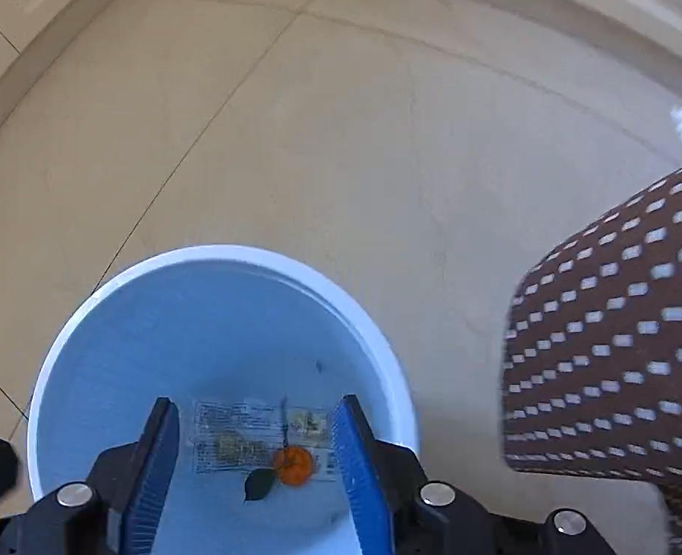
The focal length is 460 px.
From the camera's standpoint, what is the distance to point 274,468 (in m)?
0.457

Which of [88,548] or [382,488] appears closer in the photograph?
[88,548]

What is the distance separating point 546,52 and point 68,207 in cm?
82.0

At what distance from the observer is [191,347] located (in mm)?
393

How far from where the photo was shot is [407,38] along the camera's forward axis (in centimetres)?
67.2

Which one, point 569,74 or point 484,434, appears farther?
point 569,74

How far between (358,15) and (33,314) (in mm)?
720

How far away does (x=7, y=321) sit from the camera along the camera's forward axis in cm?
56.1

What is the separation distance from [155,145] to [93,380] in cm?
45.8

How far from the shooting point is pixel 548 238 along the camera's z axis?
21.31 inches

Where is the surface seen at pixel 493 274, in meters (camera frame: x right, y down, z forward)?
(0.185, -0.005, 0.531)

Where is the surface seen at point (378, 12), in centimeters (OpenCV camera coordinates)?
(8.4, -45.7, 70.1)

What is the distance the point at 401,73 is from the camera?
2.121 ft

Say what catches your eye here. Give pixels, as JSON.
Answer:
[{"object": "clear wrapper", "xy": [255, 440]}]

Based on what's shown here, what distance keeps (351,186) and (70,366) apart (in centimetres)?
41.4

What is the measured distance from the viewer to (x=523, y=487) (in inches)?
17.48

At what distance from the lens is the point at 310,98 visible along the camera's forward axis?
2.105 ft

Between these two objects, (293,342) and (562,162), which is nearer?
(293,342)
